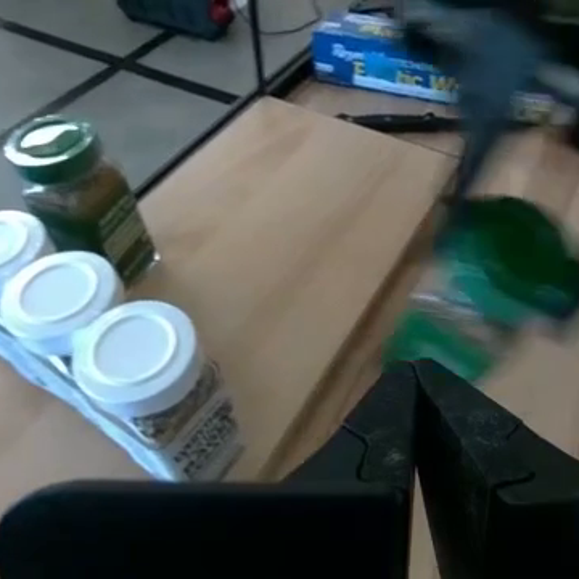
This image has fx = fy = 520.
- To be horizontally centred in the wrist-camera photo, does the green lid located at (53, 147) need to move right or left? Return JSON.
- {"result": "right"}
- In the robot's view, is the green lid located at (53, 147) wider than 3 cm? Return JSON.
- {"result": true}
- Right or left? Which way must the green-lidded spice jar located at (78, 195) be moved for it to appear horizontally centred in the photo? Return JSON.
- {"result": "right"}
